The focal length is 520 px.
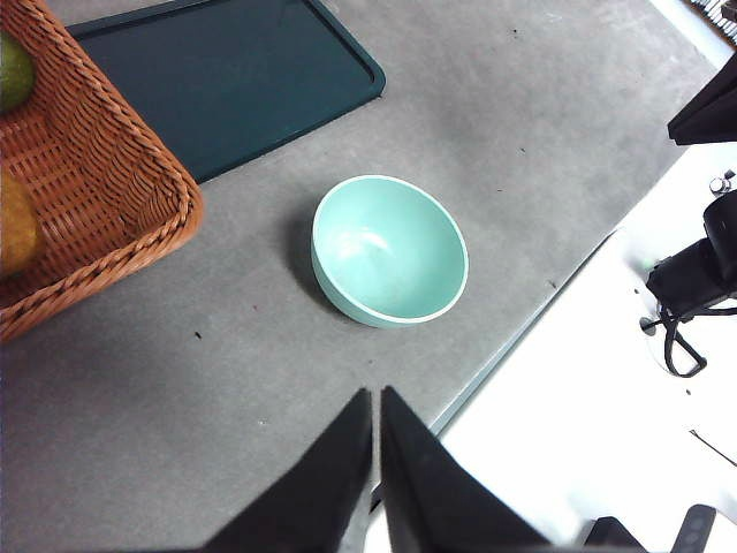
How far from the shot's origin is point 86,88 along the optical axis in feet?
1.09

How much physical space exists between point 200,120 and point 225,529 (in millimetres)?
402

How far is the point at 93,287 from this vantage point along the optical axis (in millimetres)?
280

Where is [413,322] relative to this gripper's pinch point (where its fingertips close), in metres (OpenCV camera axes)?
(0.024, 0.001, 0.238)

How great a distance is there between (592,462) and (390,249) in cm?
23.6

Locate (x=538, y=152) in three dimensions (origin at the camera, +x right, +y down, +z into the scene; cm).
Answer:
(17.6, -13.6, 57.2)

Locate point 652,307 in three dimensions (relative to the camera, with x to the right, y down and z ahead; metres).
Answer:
(0.277, 0.030, 0.529)

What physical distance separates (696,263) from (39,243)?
0.53 metres

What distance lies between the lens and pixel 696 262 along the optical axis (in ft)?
1.61

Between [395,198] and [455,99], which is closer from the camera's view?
[395,198]

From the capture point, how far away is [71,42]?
336 mm

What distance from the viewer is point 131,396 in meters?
0.32

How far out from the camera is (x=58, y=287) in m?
0.27

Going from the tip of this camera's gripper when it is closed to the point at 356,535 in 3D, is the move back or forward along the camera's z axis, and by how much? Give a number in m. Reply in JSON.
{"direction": "back", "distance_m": 0.027}

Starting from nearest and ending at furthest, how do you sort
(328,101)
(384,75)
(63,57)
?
1. (63,57)
2. (328,101)
3. (384,75)

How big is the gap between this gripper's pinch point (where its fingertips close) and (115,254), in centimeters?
22.4

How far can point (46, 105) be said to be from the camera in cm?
35.4

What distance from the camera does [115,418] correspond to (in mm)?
310

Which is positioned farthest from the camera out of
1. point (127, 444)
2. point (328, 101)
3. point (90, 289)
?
point (328, 101)

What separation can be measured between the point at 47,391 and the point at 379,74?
395 mm

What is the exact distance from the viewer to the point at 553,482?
0.40 meters

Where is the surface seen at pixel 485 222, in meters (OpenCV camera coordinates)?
(0.103, -0.052, 0.496)

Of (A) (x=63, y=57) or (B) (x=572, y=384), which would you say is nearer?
(A) (x=63, y=57)

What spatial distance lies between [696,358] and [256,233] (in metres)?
0.44

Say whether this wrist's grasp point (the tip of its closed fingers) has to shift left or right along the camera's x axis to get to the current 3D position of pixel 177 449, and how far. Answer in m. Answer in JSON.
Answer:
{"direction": "left", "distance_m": 0.121}

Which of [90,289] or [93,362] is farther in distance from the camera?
[93,362]

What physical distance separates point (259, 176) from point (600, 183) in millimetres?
384
